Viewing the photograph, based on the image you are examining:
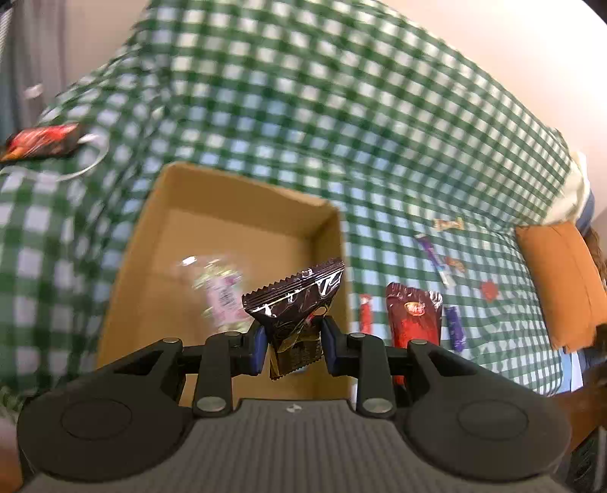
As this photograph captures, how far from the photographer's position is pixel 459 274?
0.670 m

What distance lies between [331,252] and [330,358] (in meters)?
0.347

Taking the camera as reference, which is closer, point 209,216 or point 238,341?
point 238,341

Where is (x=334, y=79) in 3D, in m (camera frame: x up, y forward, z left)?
(0.393, 0.547, -0.088)

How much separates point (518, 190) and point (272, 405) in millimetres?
1090

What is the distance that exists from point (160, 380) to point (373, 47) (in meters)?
0.690

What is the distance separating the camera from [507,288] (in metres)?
0.714

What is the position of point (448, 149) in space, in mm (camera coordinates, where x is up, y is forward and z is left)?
(293, 676, -433)

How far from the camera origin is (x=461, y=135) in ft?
2.113

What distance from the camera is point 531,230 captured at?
847 mm

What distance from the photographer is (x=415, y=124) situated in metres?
0.627

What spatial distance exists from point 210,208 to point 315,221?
182mm

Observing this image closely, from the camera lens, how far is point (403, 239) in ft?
2.170

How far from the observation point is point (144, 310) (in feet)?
1.158

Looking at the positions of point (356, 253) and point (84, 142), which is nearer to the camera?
point (84, 142)

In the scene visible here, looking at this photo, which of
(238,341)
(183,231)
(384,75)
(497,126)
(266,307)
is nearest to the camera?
(238,341)

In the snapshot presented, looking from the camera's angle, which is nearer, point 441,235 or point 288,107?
point 288,107

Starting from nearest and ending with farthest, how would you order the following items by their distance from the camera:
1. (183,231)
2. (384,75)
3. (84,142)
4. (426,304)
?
(426,304)
(84,142)
(183,231)
(384,75)

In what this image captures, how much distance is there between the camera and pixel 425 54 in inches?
19.54

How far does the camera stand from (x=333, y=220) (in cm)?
45.8

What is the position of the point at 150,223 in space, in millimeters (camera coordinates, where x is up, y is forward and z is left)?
(42, 354, 203)

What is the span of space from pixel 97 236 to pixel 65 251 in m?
0.100

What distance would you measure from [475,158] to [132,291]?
0.899 metres
